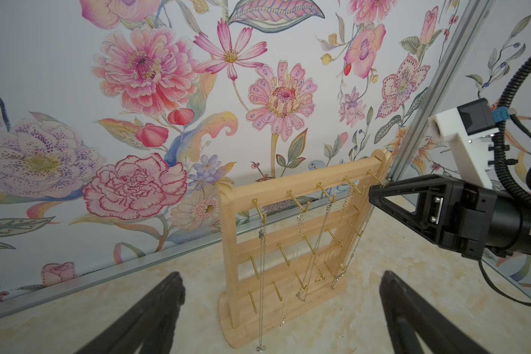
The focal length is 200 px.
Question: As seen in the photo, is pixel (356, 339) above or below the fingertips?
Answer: below

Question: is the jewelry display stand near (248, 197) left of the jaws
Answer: yep

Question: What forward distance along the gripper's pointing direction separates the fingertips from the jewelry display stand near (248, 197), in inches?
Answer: around 4.1 in

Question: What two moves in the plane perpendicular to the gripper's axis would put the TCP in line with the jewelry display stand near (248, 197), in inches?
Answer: 1.3 in left; 1.0 in down

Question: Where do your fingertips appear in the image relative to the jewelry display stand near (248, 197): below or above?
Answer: below

